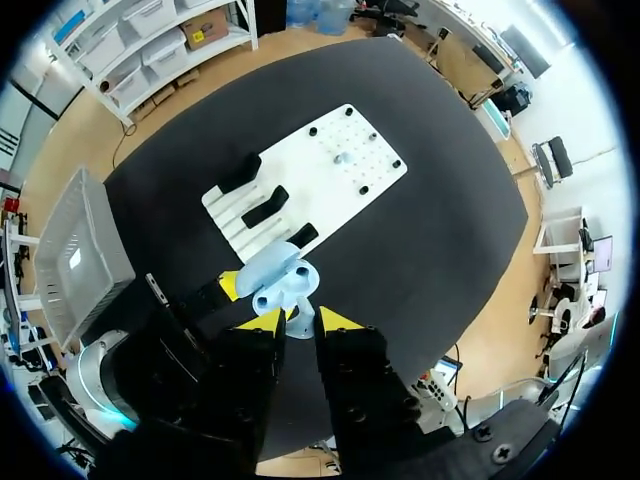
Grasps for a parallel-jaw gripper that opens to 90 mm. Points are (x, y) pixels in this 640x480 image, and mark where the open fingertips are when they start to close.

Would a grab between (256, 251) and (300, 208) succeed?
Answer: No

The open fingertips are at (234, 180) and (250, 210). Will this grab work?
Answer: No

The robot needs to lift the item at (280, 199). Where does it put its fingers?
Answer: [[257, 199], [276, 223]]

